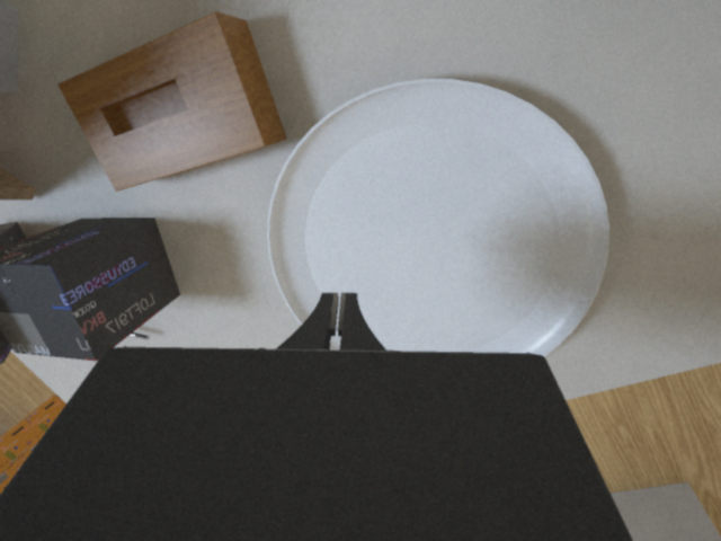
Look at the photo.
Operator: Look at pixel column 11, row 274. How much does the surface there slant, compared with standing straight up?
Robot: 90°
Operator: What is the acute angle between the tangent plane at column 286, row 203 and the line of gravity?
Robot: 60°
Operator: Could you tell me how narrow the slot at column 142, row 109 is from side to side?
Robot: 1.4cm
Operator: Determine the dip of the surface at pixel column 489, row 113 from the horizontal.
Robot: 24°
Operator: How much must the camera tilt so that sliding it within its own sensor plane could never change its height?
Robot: 30°
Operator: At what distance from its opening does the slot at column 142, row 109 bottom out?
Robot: 0.8cm
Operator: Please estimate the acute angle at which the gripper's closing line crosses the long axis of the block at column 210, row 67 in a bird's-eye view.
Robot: 17°
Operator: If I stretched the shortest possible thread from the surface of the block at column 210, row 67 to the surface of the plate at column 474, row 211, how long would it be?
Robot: 0.9cm
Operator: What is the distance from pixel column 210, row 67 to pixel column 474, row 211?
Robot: 14.4cm
